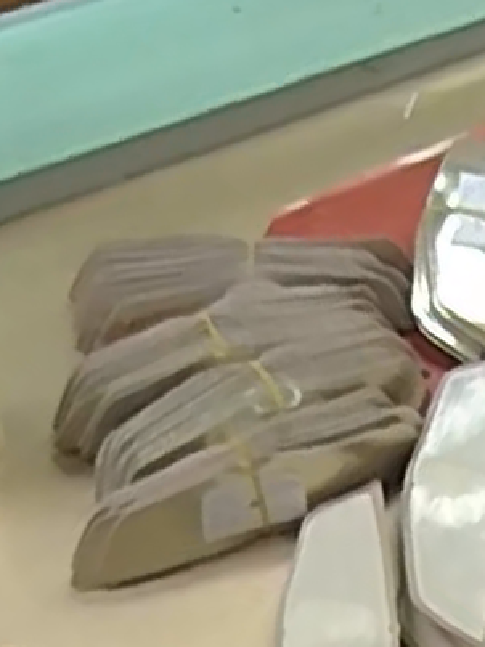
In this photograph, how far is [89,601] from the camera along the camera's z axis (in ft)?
1.910

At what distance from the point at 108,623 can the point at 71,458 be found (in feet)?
0.331

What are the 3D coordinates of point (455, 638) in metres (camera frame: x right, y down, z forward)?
(0.096, 0.141, 0.543)

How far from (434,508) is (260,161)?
0.311 metres

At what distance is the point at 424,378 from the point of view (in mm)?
672

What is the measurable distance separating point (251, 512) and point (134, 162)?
301mm

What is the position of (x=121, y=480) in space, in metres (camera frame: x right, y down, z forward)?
(-0.059, 0.076, 0.596)

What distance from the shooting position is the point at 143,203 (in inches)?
31.04

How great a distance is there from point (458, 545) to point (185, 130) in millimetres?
369

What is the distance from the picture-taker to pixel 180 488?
22.50 inches

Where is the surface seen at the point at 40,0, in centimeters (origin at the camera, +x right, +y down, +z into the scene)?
(-14.4, -22.9, 91.6)

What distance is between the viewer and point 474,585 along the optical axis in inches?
21.79

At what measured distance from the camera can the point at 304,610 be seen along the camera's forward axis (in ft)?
1.804

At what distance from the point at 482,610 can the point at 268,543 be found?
0.114 metres

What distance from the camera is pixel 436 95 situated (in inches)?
33.63

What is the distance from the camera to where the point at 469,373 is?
0.638 metres

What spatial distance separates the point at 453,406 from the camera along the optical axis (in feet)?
2.043

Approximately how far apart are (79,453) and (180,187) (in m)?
0.230
